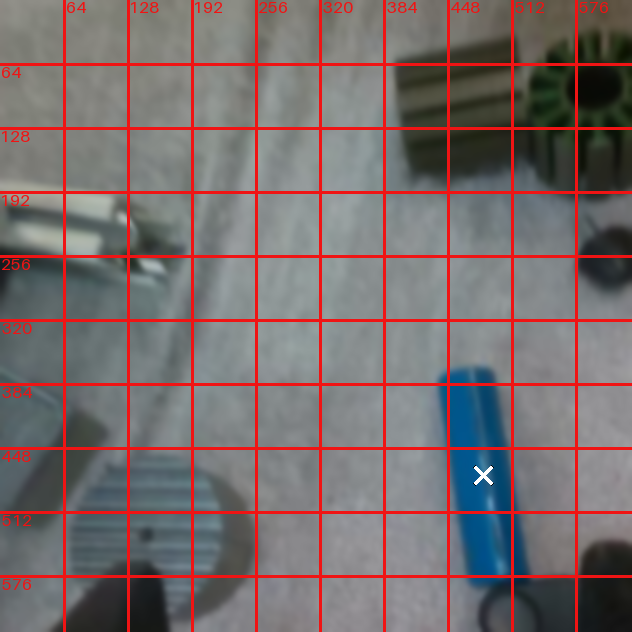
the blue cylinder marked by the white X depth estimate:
28.9 cm
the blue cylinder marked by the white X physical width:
1.8 cm
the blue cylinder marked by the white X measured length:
6.4 cm
